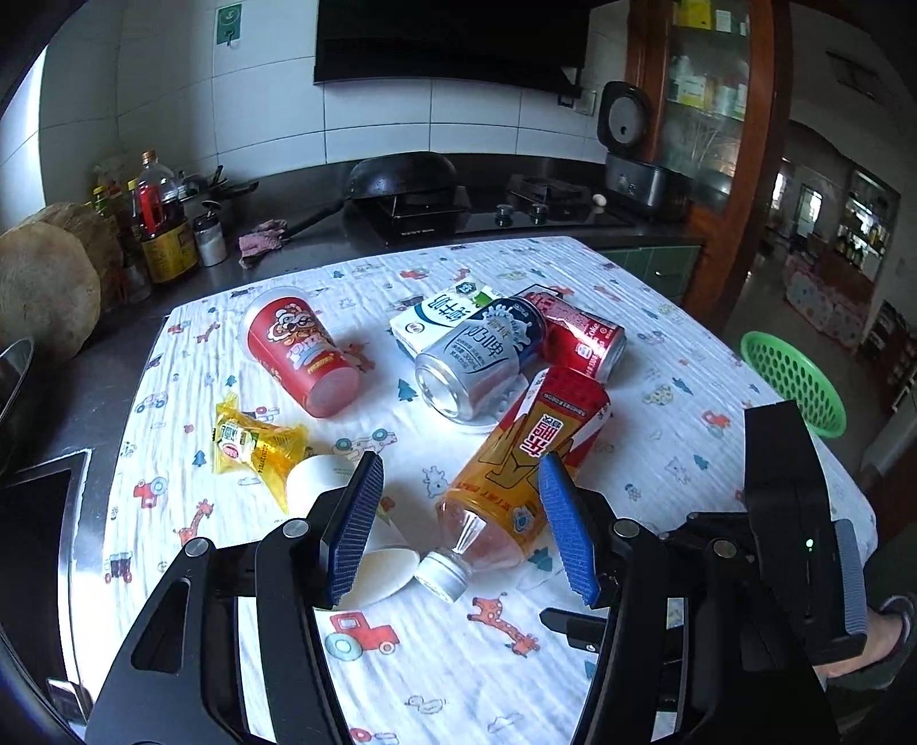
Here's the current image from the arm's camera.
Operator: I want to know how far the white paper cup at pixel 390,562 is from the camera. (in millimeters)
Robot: 166 millimeters.
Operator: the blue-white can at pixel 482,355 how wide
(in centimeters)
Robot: It measures about 6.0 centimeters.
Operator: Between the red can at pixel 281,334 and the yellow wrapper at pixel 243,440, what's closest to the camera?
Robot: The yellow wrapper is closest.
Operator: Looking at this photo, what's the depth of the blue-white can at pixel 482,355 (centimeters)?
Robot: Somewhere near 26.4 centimeters.
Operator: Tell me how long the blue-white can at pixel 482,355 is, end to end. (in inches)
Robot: 4.8 inches, roughly.
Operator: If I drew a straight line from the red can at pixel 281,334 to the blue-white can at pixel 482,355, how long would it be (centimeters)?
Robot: The distance is about 17.4 centimeters.
